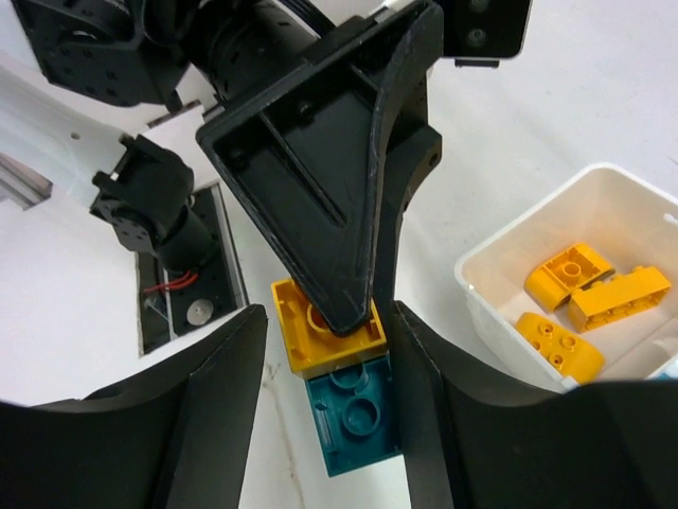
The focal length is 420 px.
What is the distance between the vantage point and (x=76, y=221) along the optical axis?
0.60 metres

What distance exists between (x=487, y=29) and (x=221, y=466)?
7.69 inches

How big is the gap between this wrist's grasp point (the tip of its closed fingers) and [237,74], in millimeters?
119

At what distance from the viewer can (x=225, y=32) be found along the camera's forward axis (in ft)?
0.65

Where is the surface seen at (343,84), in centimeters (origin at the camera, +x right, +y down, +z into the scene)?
(0.1, -6.4, 15.5)

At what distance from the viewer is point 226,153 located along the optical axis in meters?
0.15

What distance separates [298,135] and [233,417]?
98mm

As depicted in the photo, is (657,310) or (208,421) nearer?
(208,421)

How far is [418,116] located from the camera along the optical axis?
0.21 meters

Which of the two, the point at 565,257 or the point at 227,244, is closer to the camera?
the point at 565,257

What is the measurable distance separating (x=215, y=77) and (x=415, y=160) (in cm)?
10.8

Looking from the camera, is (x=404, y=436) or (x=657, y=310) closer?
(x=404, y=436)

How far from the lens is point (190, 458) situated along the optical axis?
75 mm

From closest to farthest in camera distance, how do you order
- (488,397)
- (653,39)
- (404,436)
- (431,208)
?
(488,397) → (404,436) → (431,208) → (653,39)

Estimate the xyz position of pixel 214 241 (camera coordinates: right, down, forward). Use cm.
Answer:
(-14.6, -1.9, 48.2)

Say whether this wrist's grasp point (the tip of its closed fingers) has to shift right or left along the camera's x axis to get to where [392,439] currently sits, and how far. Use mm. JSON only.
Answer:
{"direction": "right", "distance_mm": 22}

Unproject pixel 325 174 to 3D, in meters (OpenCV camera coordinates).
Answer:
(-0.005, -0.029, 0.146)

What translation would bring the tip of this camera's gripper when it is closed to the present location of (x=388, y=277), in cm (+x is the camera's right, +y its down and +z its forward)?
(2.5, -1.1, 3.0)

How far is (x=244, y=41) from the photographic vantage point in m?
0.19

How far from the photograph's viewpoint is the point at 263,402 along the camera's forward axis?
36.9 centimetres

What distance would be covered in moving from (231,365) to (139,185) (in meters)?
0.32

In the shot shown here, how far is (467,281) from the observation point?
0.29m

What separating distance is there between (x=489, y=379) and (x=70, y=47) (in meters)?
0.26

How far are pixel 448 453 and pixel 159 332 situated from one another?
43.8 cm

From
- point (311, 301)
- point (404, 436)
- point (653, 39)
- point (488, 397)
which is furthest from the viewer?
point (653, 39)

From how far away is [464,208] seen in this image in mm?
419

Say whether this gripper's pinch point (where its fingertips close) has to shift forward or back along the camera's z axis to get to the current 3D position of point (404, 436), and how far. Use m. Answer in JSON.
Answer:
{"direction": "back", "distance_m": 0.035}
